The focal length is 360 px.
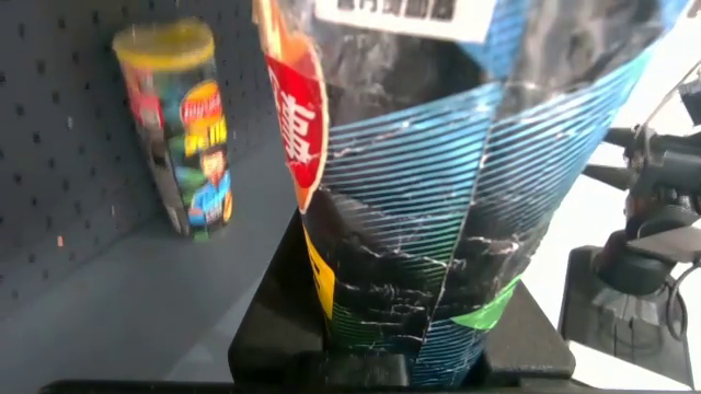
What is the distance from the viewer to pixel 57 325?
0.973 feet

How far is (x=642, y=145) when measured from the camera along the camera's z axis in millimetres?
378

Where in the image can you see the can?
(438, 219)

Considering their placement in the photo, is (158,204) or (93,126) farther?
(158,204)

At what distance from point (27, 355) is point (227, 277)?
158 millimetres

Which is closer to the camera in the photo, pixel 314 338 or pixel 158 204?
pixel 314 338

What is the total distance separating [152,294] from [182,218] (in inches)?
3.12

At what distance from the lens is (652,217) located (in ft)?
1.265

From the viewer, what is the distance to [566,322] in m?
0.428

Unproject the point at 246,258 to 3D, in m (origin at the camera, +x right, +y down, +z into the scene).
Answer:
(-0.109, 0.061, 0.380)

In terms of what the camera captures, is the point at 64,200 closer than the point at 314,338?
No

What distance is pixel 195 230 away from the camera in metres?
0.379

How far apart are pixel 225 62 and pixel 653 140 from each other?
47.5 cm

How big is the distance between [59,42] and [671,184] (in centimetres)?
57.5

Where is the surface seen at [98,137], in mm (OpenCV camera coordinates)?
(-225, -57, 317)

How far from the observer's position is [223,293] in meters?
0.345

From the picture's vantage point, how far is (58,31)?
0.860ft

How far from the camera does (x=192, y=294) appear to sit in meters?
0.338
